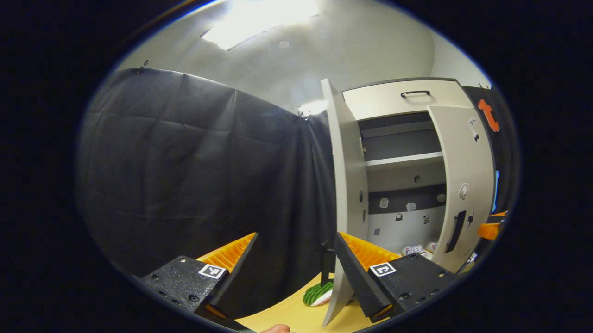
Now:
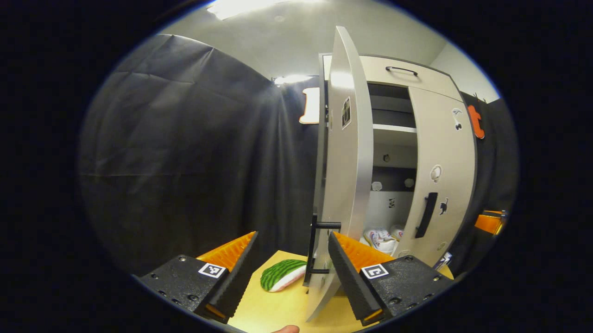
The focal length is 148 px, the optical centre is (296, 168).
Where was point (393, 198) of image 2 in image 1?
[427, 215]
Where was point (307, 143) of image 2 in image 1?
hidden
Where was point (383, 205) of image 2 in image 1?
[418, 222]
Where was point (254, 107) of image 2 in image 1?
[288, 146]
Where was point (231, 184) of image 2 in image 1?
[279, 219]
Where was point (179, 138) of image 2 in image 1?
[227, 184]
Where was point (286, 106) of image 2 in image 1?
[317, 139]
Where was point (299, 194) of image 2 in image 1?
hidden
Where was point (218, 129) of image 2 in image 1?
[261, 172]
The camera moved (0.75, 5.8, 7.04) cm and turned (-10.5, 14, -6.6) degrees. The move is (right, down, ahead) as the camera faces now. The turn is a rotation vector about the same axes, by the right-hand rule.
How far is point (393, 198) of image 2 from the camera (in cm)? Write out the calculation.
In image 1: (427, 215)
Lens distortion: too large to triangulate
Depth by eye ≈ 56.2 cm
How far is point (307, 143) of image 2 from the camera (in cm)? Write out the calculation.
In image 1: hidden, so can't triangulate
Depth by eye ≈ 82.7 cm
